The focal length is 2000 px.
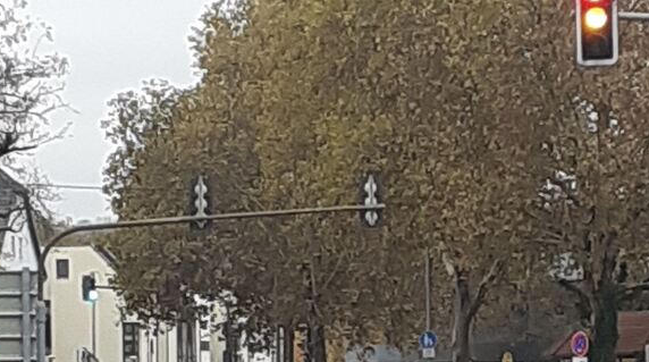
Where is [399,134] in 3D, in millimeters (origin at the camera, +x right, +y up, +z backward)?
(1753, 1081, -46451)

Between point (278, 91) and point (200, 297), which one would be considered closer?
point (278, 91)

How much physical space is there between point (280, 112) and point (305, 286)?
28.1ft

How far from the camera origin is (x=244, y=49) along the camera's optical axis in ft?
202

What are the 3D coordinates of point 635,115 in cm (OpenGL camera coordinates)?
(653, 138, -4187)

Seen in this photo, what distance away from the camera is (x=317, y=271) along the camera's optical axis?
60.2 metres

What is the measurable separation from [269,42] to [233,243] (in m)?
9.17

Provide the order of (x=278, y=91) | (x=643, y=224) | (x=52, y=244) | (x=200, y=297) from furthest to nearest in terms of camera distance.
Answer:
1. (x=200, y=297)
2. (x=278, y=91)
3. (x=643, y=224)
4. (x=52, y=244)

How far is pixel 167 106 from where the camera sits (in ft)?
225

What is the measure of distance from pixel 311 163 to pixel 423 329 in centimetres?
1731

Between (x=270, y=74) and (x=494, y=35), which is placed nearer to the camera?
(x=494, y=35)

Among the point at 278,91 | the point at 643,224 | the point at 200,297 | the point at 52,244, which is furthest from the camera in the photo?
the point at 200,297

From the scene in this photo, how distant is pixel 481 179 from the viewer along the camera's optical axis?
1698 inches

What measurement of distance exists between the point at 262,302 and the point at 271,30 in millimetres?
13711

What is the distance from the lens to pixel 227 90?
63.7 meters

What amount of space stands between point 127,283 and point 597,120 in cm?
2843

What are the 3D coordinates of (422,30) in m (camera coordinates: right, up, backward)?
(2.19, 3.36, -44.53)

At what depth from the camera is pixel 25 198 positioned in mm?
36089

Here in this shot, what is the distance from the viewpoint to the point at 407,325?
6574cm

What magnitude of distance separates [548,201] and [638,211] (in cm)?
197

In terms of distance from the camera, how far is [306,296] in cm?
6236

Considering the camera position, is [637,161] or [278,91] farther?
[278,91]

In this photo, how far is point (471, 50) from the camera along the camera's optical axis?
139ft
